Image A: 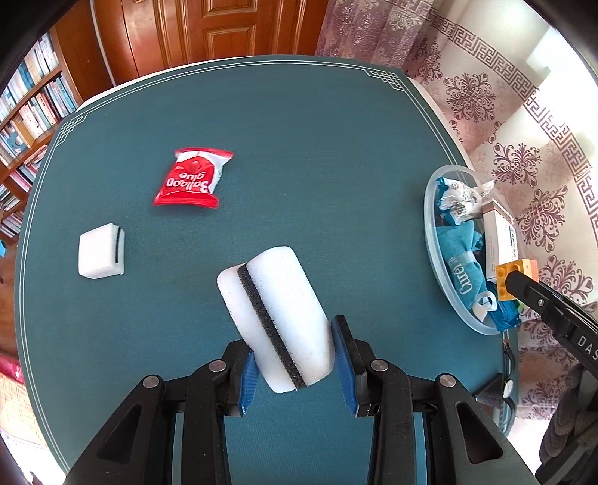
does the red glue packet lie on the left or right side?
left

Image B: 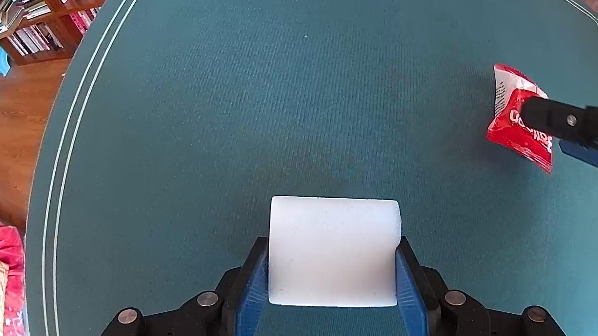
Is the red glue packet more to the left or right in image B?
right

